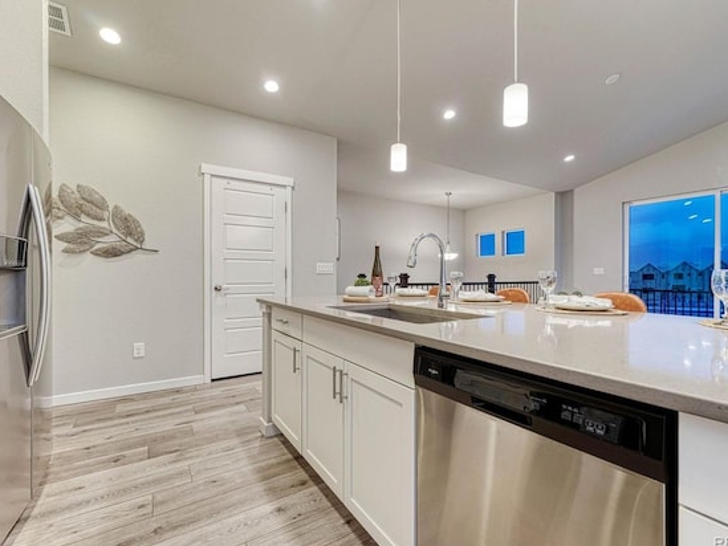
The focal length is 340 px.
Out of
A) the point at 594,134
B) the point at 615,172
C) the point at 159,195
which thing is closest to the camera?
the point at 159,195

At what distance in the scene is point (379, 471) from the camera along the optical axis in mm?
1235

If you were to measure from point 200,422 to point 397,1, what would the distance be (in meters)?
3.31

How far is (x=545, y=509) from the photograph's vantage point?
72 centimetres

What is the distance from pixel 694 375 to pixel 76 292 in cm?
381

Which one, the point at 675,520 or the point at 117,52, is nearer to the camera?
the point at 675,520

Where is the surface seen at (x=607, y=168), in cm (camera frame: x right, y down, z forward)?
(421, -179, 575)

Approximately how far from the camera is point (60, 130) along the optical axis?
2.90 m

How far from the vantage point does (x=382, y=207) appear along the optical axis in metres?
7.97

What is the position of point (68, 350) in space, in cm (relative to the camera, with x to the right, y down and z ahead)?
(-244, 64, 292)

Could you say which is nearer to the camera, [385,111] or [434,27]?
[434,27]

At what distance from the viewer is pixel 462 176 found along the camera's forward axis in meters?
6.14

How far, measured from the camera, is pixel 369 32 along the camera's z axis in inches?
105

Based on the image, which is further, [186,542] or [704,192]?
[704,192]

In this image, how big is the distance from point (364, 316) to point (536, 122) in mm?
3957

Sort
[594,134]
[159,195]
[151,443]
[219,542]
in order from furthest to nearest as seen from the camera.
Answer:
[594,134], [159,195], [151,443], [219,542]

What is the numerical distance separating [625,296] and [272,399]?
2.17 metres

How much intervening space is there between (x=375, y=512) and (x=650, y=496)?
968 millimetres

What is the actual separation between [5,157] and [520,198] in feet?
27.1

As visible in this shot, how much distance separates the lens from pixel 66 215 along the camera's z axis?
292 centimetres

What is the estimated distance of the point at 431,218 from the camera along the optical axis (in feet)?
28.8

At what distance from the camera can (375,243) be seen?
7.82m

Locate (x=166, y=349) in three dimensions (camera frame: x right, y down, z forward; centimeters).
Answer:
(-184, 71, 328)
